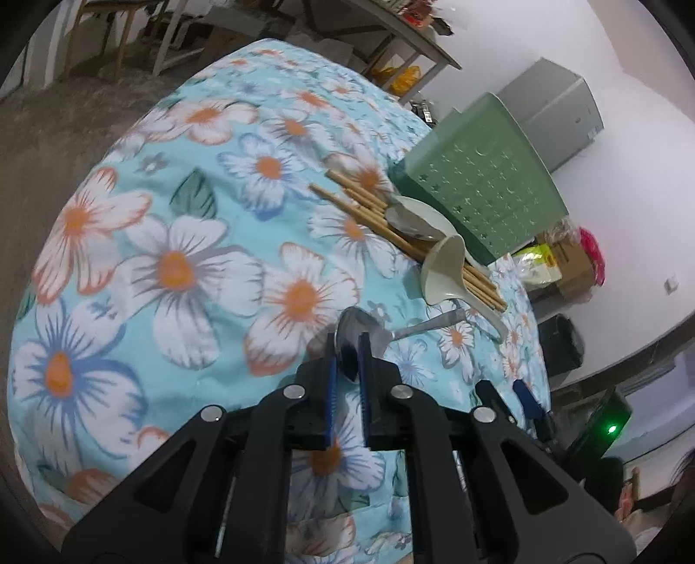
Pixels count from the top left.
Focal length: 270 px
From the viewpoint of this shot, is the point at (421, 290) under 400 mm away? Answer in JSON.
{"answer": true}
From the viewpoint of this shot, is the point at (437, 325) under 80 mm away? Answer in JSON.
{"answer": false}
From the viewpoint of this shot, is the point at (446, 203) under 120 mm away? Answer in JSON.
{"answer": false}
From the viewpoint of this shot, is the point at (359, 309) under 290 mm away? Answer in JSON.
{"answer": true}
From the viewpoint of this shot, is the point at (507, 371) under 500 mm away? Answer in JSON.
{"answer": true}
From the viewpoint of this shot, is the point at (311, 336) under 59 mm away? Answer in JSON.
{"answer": false}
